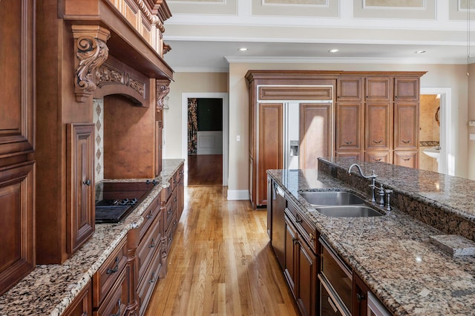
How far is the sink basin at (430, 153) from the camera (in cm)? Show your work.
Opposite edges: (422, 152), (440, 152)
Actual span ≈ 34.5 cm
Apparent span = 440 - 422 = 18 px
Focal length ≈ 320 px
Distance = focal length · actual span / apparent span = 320 · 34.5 / 18 = 613.3 cm
